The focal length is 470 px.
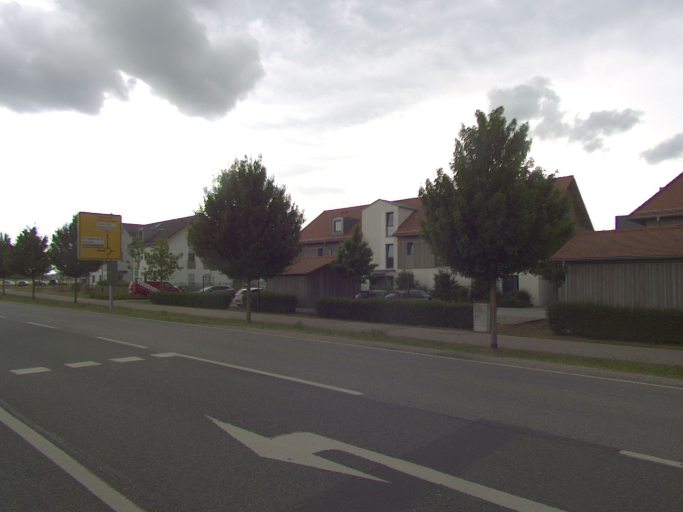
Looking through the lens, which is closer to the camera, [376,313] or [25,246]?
[376,313]

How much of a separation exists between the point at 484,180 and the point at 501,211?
910mm

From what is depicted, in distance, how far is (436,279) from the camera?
37528 mm

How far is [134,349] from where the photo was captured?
1040 cm

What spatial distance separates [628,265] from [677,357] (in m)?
4.69

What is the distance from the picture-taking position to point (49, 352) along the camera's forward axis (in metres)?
9.68

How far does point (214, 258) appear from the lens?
2026 cm

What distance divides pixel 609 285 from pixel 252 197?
579 inches

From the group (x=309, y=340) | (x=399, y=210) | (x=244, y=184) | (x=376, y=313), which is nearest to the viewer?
(x=309, y=340)

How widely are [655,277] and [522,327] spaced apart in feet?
20.2

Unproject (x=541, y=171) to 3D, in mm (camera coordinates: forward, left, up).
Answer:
(12237, -5198, 2126)

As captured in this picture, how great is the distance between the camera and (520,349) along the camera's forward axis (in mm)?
14945

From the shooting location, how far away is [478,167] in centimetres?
1323

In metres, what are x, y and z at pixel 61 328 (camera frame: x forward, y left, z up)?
(14.87, 8.68, -2.20)

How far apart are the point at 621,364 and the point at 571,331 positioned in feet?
17.9

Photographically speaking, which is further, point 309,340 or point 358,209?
point 358,209

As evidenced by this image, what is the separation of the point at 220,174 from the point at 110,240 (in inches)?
497

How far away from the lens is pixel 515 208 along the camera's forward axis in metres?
11.9

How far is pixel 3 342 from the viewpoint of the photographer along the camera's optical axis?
444 inches

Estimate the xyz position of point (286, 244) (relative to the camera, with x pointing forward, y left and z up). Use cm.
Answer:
(2052, 236, 49)

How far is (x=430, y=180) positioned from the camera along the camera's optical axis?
13.3 metres

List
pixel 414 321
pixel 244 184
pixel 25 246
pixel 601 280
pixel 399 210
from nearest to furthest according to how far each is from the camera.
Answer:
pixel 601 280, pixel 244 184, pixel 414 321, pixel 399 210, pixel 25 246

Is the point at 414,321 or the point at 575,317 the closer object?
the point at 575,317
